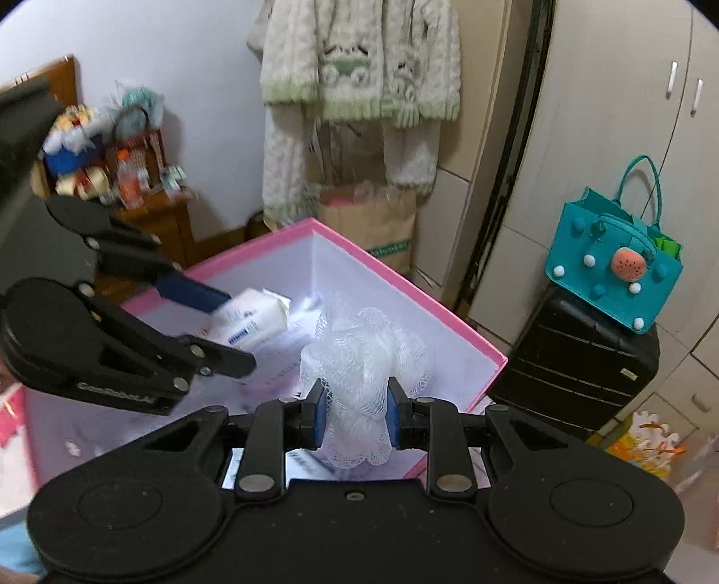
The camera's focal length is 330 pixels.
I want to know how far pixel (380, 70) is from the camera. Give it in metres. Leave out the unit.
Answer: 0.659
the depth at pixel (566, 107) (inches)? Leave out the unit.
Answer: 22.6
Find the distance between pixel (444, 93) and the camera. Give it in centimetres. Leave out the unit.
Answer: 74.9
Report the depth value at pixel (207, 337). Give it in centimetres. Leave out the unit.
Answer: 19.3
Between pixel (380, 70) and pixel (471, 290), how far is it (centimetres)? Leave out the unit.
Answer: 75.9
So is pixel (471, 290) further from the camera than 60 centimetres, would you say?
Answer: Yes.
